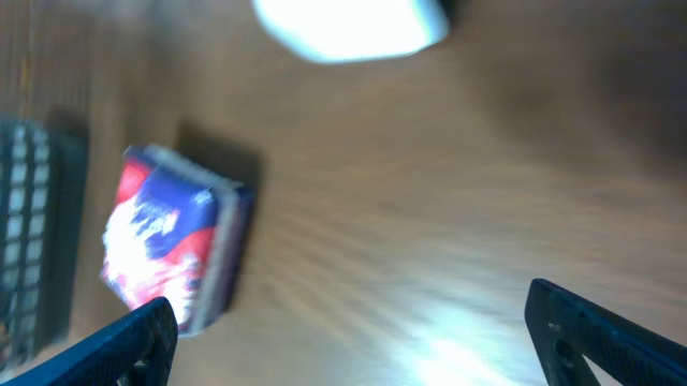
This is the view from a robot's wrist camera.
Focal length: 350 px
**Compute the depth of point <399, 142> in camera coordinates. Answer in centimeters.**
approximately 20.4 cm

**What's the range from the camera to point <382, 357>? Answer in centimeters.**
approximately 20.9 cm

**Which is nearer to us in this shot, point <427, 34> or point <613, 227>?**
point <613, 227>

**How far off is point <74, 178> from whoever took this picture? Answer in centimeters.**
approximately 48.3 cm

**Camera distance of point <559, 125>? Answer in centimeters.**
approximately 15.7 cm

**Could you estimate how far point <242, 208> is from the camera? Answer in centimeters.**
approximately 26.9 cm

